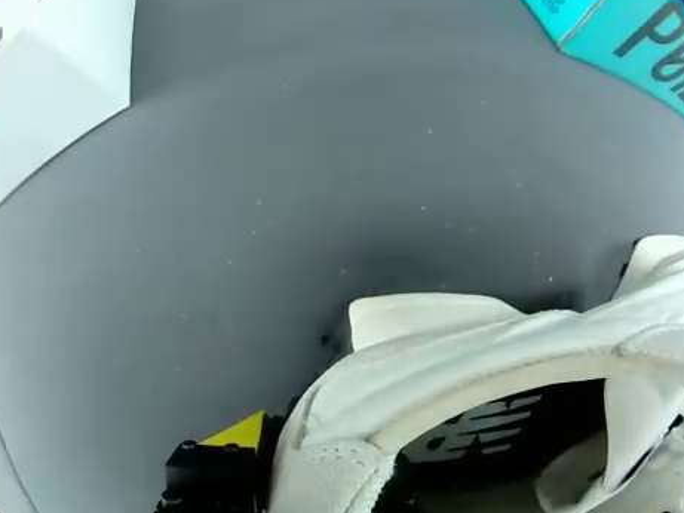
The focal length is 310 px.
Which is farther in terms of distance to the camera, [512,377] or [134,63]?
[134,63]

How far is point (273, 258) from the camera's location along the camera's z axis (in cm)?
14.2

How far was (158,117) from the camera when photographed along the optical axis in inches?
5.79

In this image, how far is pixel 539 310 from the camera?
143 mm

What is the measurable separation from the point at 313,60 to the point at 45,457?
0.361 m

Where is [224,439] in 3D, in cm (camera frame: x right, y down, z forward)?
(-3.9, 6.3, 8.9)

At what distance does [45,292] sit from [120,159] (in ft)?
0.351

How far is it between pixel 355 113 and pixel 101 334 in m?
0.187

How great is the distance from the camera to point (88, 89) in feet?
0.378

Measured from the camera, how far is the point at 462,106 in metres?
0.150

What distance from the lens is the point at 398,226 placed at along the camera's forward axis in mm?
145

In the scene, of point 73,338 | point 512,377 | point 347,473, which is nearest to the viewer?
point 347,473

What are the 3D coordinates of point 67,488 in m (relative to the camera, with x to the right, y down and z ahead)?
(-0.224, 0.190, 0.127)

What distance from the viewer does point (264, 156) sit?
5.74 inches

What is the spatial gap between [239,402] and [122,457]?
10.4 centimetres

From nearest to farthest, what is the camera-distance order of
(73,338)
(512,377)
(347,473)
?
(347,473), (512,377), (73,338)

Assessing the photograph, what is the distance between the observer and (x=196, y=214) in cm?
14.3

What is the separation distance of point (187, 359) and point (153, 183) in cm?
9.7

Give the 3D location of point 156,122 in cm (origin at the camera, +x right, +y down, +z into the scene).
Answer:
(-10.3, -8.3, 14.7)

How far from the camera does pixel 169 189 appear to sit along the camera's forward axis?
144 mm

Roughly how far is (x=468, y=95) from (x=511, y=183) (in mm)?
54

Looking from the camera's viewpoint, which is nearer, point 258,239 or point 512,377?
point 512,377
